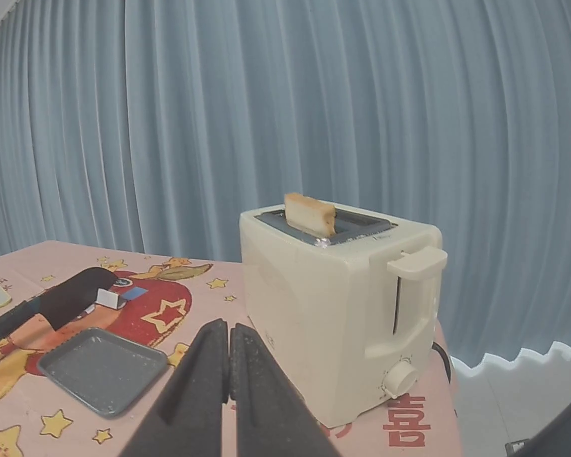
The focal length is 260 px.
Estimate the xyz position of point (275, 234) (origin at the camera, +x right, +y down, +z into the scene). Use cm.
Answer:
(-0.9, 0.6, 25.4)

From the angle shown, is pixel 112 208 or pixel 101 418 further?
pixel 112 208

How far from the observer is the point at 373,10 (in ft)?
2.443

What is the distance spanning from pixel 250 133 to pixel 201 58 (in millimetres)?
403

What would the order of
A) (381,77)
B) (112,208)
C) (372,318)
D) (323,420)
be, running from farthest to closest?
(112,208) → (381,77) → (323,420) → (372,318)

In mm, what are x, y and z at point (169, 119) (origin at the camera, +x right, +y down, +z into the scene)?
(-512, -488, 1025)

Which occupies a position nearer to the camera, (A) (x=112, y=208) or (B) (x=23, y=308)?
(B) (x=23, y=308)

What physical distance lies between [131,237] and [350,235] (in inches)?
52.77

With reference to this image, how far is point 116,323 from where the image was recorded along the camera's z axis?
1.128ft

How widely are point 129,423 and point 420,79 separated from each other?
1.117 m

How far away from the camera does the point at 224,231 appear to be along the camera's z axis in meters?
1.123

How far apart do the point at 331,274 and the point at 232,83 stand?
38.90 inches

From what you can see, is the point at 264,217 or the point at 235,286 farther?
the point at 235,286

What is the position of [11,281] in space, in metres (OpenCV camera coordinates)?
(-0.655, 0.162, 0.422)

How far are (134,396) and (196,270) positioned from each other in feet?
1.110

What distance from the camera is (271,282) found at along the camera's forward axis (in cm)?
25.9

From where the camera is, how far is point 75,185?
1.314 meters

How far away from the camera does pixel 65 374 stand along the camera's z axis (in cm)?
22.3

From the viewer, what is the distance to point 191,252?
1202 millimetres

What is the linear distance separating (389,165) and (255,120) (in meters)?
0.532

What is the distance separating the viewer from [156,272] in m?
0.529

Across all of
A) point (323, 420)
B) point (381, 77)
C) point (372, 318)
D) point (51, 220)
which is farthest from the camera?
point (51, 220)

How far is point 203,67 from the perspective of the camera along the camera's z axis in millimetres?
917
